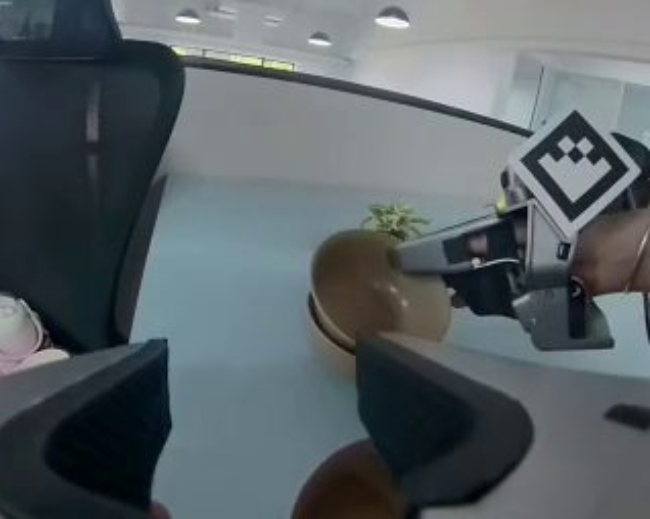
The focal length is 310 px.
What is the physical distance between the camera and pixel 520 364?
3.29 inches

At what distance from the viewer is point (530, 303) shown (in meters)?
0.213

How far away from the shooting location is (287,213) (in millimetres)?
544

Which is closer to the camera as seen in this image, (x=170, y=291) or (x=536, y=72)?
(x=170, y=291)

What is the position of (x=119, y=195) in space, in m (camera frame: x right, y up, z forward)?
(-0.271, 0.075, 0.344)

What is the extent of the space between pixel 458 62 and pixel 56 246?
5.331 metres

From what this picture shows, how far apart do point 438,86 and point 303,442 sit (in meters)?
5.474

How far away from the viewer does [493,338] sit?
364mm

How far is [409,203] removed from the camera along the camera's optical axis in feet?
2.526

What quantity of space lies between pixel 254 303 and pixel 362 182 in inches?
22.18

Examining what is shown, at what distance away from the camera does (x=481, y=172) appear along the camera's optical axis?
96.7 centimetres

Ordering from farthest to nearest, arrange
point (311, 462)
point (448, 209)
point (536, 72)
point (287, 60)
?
1. point (287, 60)
2. point (536, 72)
3. point (448, 209)
4. point (311, 462)

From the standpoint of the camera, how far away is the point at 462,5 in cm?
351.5

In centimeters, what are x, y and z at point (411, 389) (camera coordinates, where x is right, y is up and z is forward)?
(2.6, -3.8, 9.2)

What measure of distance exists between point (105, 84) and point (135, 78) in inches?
2.06

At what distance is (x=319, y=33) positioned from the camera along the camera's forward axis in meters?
4.833

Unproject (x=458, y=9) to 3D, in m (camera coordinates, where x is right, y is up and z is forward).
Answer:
(2.223, 3.563, 3.587)

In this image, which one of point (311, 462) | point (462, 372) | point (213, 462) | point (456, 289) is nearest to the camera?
point (462, 372)

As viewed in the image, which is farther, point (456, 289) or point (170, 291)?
point (170, 291)

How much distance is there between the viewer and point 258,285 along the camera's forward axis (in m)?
0.352

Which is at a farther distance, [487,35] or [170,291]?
[487,35]

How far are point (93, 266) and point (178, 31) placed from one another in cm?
597.2

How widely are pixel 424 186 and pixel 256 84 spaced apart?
56.6 centimetres
